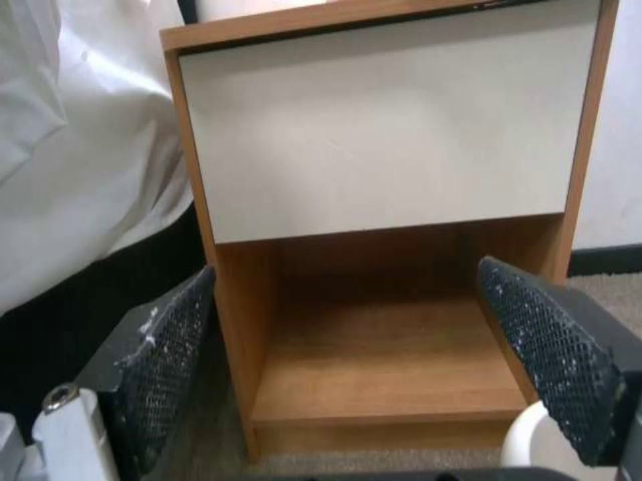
Query: Which of the two, the spot at x=439, y=385 or the spot at x=393, y=91, is further from the camera?
Result: The spot at x=439, y=385 is farther.
Query: Which one is less deep in the scene, the spot at x=471, y=335 or the spot at x=554, y=37?
Result: It's the spot at x=554, y=37.
Query: From where this photo was taken, how far away is the spot at x=418, y=197?
Result: Roughly 33.2 centimeters.
